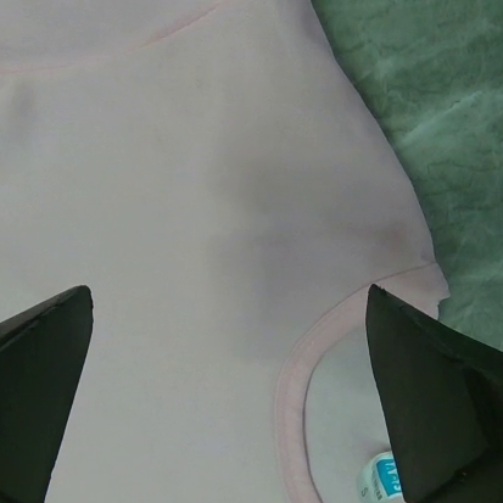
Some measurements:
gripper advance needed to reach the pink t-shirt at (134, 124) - 9.0 centimetres
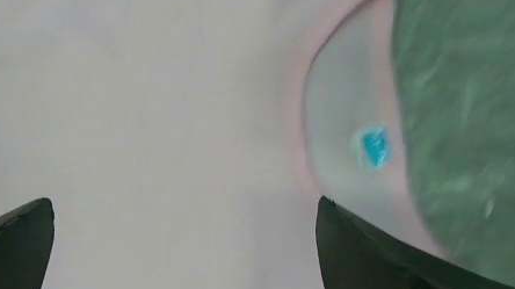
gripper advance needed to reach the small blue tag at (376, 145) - 10.3 centimetres
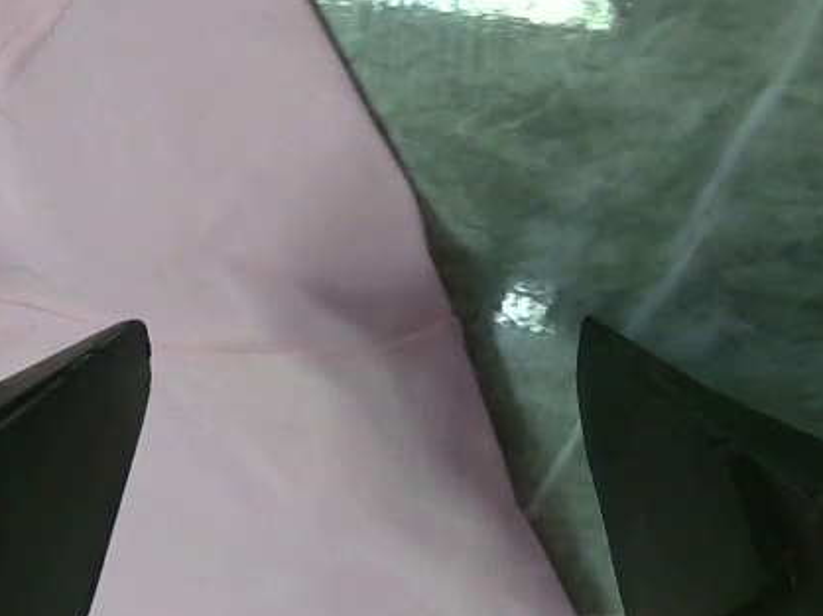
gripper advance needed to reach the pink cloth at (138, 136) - 6.0 centimetres
